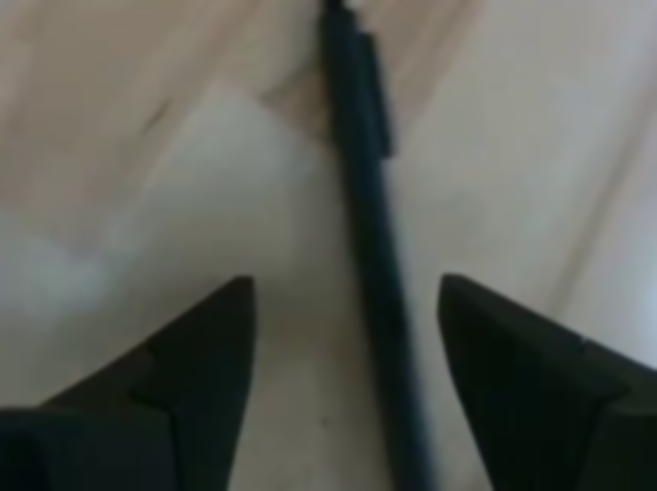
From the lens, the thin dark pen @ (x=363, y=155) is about 11.6 centimeters away.
